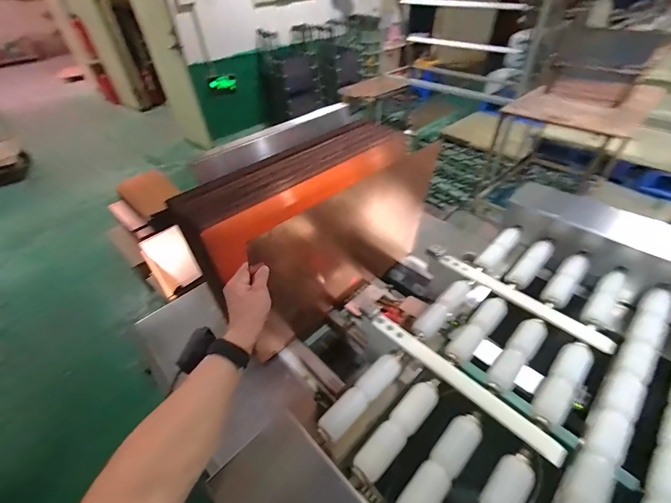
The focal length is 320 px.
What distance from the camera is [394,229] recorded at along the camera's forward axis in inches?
37.58

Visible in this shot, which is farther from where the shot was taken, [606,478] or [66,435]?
[66,435]

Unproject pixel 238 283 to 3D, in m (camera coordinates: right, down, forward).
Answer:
(-0.160, 0.053, 0.529)

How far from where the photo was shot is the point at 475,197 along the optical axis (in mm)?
2562

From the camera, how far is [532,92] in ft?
7.408

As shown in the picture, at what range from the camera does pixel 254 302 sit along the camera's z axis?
20.26 inches

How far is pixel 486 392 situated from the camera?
1.854 ft

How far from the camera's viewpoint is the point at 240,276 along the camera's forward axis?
0.538m

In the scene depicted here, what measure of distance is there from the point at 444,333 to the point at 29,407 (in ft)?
6.683

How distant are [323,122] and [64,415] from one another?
6.412 ft

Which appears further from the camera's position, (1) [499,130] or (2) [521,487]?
(1) [499,130]

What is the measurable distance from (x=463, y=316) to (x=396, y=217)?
0.331 m

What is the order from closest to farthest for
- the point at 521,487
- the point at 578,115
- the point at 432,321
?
the point at 521,487
the point at 432,321
the point at 578,115

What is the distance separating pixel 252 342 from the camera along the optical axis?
515mm

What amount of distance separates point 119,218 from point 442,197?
250.5cm

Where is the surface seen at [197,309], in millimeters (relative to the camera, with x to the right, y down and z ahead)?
(-485, 202, 1118)

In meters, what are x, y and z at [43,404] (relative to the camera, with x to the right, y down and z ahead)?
(-1.466, 0.767, 1.599)

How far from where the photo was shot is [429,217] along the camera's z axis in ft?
4.886

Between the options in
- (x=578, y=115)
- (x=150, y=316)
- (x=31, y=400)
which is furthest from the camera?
(x=578, y=115)

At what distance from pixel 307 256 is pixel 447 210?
7.229 ft

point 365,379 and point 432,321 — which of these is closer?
point 365,379

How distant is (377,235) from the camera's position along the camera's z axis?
906mm

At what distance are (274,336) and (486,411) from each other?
48.2cm
